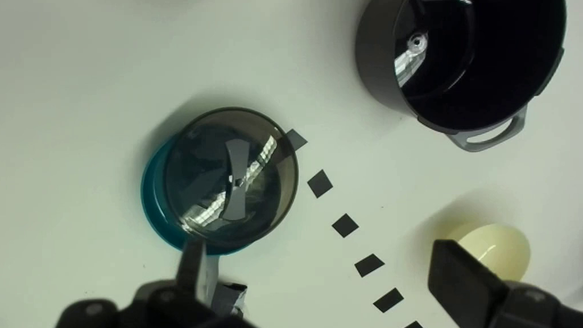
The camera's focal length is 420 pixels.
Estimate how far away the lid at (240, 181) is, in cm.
35.0
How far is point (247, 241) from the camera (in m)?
0.353
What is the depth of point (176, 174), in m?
0.328
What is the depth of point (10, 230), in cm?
36.1
